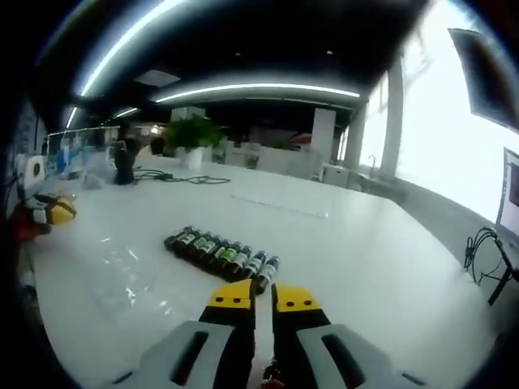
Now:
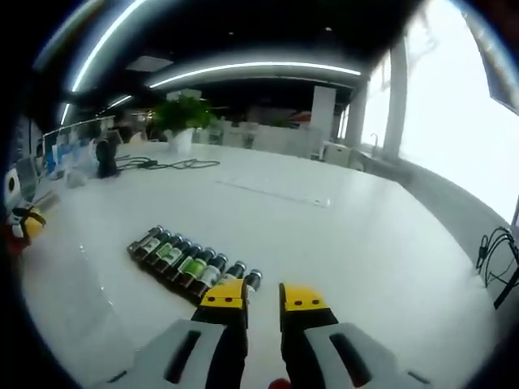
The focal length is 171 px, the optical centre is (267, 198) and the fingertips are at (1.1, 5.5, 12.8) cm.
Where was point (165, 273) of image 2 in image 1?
[203, 258]
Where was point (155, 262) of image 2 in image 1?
[192, 251]
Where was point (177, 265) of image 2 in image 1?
[213, 252]
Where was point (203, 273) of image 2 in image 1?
[236, 257]
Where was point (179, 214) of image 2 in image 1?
[202, 220]
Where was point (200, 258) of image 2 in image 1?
[231, 248]
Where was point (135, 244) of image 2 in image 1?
[171, 238]
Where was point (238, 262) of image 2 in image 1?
[261, 251]
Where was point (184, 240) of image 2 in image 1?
[215, 236]
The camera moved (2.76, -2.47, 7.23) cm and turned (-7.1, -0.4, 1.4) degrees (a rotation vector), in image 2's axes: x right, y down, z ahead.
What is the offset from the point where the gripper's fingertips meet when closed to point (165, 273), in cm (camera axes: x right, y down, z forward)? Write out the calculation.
In image 1: (203, 258)
Lens distortion: too large to triangulate
Depth ≈ 15.2 cm
Right of the camera ≈ -11.3 cm
Down from the camera ≈ 8.3 cm
Offset = (right, down, depth) − fingertips = (-11.3, 8.3, 15.2) − (1.1, 5.5, 12.8) = (-12.4, 2.8, 2.4) cm
Would closing now pinch that exact spot? no
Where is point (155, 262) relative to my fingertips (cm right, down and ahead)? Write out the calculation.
In image 1: (192, 251)
Lens distortion: too large to triangulate
Depth ≈ 15.9 cm
Right of the camera ≈ -13.2 cm
Down from the camera ≈ 7.5 cm
Offset = (right, down, depth) − fingertips = (-13.2, 7.5, 15.9) − (1.1, 5.5, 12.8) = (-14.3, 2.0, 3.1) cm
Would closing now pinch that exact spot? no
